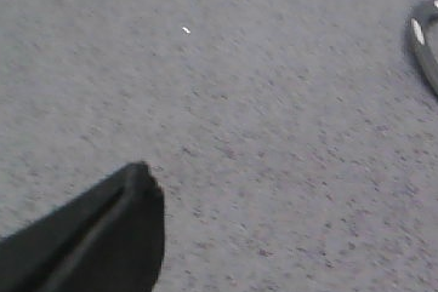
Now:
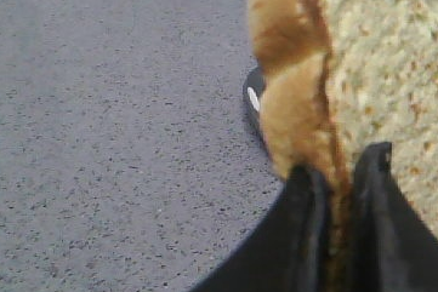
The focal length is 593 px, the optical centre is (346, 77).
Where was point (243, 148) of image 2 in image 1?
[401, 76]
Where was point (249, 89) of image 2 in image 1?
[413, 21]
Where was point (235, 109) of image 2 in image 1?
[396, 39]
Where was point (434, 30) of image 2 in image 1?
moved
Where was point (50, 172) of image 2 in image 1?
[229, 69]
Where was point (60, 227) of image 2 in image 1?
[236, 117]
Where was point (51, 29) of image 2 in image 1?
out of view
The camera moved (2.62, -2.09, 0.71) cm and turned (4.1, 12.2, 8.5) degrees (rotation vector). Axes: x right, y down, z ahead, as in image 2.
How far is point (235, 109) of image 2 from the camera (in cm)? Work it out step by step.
Same point in image 1: (396, 39)
Lens distortion: small
With the camera's turn undone = (396, 39) rotated by (-4.1, -12.2, -8.5) degrees = (267, 84)
Shift in x = 267 - 235 = 32 px
Pixels from centre = 267 - 346 = -79 px
Depth = (focal length · move right - pixels from centre · move ahead) / shift = (593 · 2.62 - (-79) · 0.71) / 32 = (1553.66 - (-56.09)) / 32 = 1609.75 / 32 = 50.3 cm
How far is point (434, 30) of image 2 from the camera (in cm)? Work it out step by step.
Same point in image 1: it moved, so can't triangulate
Estimated depth ≈ 14.1 cm
